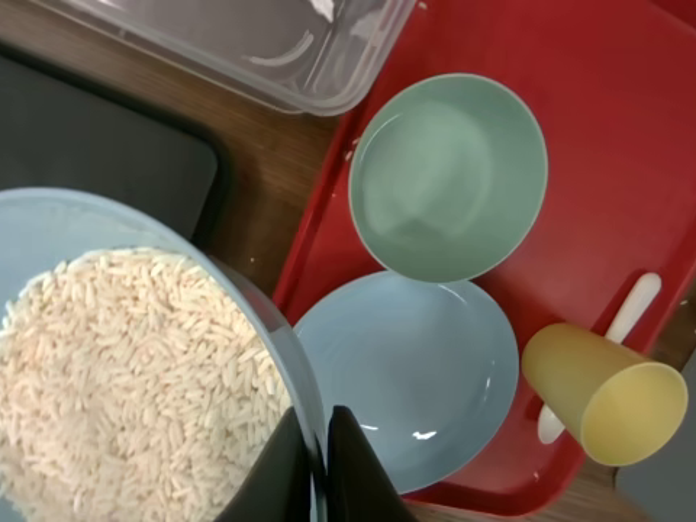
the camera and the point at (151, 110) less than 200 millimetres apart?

No.

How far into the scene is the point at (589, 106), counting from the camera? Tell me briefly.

326 millimetres from the camera.

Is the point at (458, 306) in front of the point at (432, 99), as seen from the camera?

No.

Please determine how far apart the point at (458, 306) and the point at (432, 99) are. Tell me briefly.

Approximately 144 millimetres.

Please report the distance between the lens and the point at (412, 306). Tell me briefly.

Roughly 335 millimetres from the viewpoint.

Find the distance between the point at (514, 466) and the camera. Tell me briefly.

About 411 millimetres.

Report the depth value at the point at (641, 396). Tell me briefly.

I'd estimate 309 millimetres.

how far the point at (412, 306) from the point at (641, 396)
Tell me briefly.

roughly 155 millimetres

